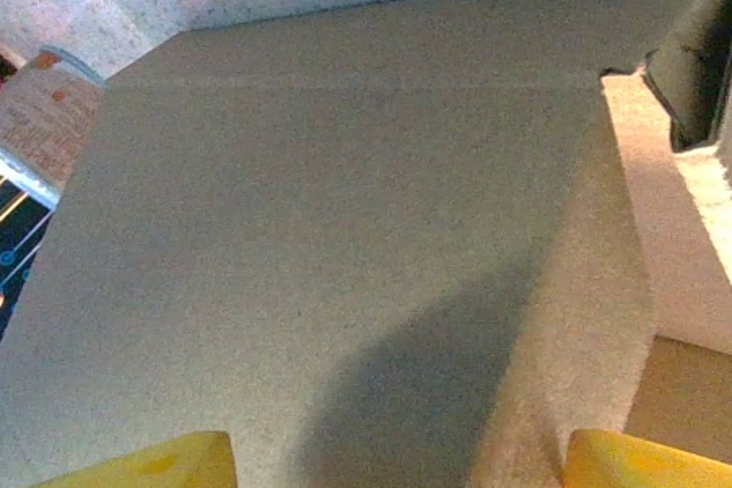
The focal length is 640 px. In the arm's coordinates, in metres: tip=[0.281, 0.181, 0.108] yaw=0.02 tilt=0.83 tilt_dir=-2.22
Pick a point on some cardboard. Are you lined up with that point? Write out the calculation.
Cardboard: pixel (345, 239)
Going straight down, the gripper lands at: (399, 462)
Offset right in the image ≈ -0.029 m
Offset up in the image ≈ -0.002 m
Image right, in the arm's axes = (cos(yaw), sin(yaw)) = (cos(0.02), sin(0.02)) = (1.000, 0.020)
Image up, in the arm's axes = (-sin(yaw), cos(yaw)) = (-0.020, 1.000)
Move = offset right · image right + offset up · image up = -0.029 · (1.000, 0.020) + (-0.002) · (-0.020, 1.000) = (-0.029, -0.003) m
New position = tip + move = (0.281, 0.181) + (-0.029, -0.003) = (0.252, 0.178) m
Length of the move = √((-0.029)² + (-0.003)²) = 0.029 m
Lined up (within 0.02 m)? 0.029 ≥ 0.02, so no
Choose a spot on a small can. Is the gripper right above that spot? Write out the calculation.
Small can: pixel (31, 130)
Going straight down, the gripper lands at: (399, 462)
Offset right in the image ≈ -0.256 m
Offset up in the image ≈ -0.160 m, ignoring height (the point only appears above the landing spot because of the viewpoint)
Image right, in the arm's axes = (cos(yaw), sin(yaw)) = (cos(0.02), sin(0.02)) = (1.000, 0.020)
Image up, in the arm's axes = (-sin(yaw), cos(yaw)) = (-0.020, 1.000)
Move = offset right · image right + offset up · image up = -0.256 · (1.000, 0.020) + (-0.160) · (-0.020, 1.000) = (-0.253, -0.165) m
New position = tip + move = (0.281, 0.181) + (-0.253, -0.165) = (0.028, 0.016) m
Length of the move = √((-0.253)² + (-0.165)²) = 0.302 m
Lined up (within 0.02 m)? 0.302 ≥ 0.02, so no
